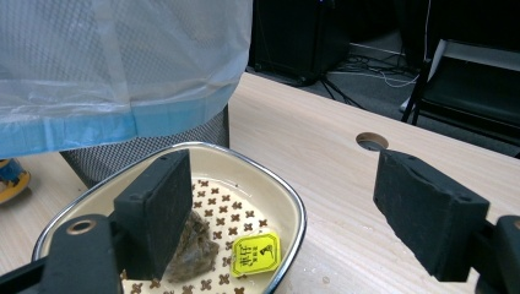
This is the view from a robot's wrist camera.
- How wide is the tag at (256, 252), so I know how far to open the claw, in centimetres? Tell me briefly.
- The tag at (256, 252) is roughly 3.0 centimeters across.
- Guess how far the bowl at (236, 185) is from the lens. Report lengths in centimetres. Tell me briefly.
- The bowl at (236, 185) lies at roughly 22.1 centimeters from the camera.
